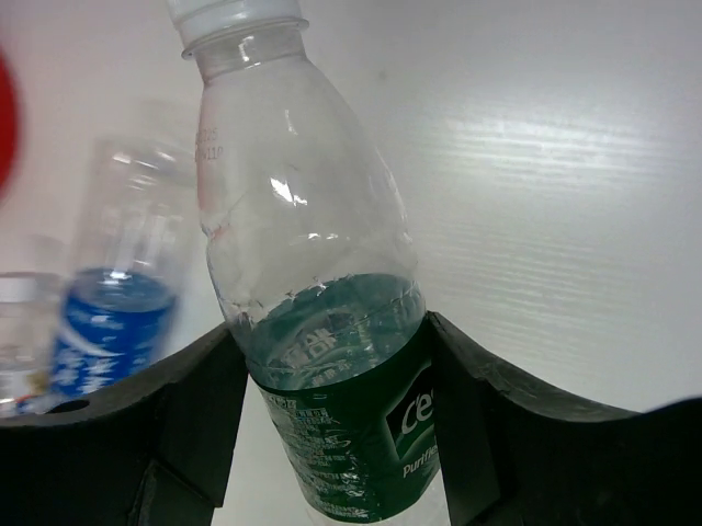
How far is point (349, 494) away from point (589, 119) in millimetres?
224

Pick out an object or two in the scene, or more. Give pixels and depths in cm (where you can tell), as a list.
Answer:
- blue-labelled bottle [110, 318]: 25.3 cm
- white cap [239, 15]

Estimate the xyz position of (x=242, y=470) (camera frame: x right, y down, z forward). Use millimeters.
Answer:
(-80, 149, 314)

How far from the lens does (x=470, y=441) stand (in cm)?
9.2

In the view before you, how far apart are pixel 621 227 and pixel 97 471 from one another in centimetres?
26.0

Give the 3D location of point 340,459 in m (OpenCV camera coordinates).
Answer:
(-0.004, 0.056, 0.124)

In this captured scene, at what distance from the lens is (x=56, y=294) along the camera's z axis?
309mm

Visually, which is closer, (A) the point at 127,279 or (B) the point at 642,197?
(B) the point at 642,197

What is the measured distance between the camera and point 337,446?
122 mm

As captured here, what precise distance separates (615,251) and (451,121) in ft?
0.39

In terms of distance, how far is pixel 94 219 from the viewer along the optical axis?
319 mm

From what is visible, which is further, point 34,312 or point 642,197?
point 34,312

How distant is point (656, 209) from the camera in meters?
0.23

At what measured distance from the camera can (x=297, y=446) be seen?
12.8cm

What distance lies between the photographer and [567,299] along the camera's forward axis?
24.8 centimetres

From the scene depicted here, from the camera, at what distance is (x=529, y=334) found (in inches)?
10.06

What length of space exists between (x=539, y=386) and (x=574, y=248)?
186mm

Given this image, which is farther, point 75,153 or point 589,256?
point 75,153
